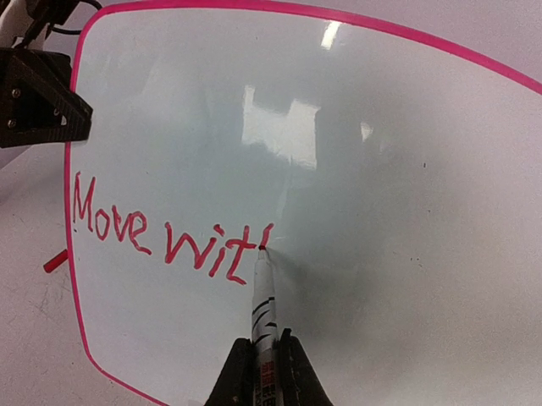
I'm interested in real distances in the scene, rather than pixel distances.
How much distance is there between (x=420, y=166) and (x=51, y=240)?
45.9 cm

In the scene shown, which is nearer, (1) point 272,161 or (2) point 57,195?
(1) point 272,161

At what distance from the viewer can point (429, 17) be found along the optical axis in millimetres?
306

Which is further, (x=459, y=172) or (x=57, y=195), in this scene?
(x=57, y=195)

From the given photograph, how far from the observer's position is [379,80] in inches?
4.91

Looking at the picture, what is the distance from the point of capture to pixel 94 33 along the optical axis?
14.3 centimetres

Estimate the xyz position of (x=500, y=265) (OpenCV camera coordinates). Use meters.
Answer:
(0.143, 0.037, 0.134)

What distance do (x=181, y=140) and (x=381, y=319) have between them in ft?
0.512

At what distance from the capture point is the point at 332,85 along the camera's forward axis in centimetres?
13.0

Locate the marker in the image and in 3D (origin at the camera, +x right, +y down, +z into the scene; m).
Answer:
(263, 296), at (0.000, 0.038, 0.117)

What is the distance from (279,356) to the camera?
0.257ft

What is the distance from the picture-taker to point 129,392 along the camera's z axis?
0.231 meters

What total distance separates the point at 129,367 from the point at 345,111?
0.834 ft

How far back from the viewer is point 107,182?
17.0 cm

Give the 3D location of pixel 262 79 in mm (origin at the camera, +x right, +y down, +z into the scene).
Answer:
(-1, -62, 137)

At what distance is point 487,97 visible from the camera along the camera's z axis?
11.3cm

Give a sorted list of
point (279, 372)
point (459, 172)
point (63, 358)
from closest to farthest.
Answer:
point (279, 372) < point (459, 172) < point (63, 358)

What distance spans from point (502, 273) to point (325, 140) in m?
0.138
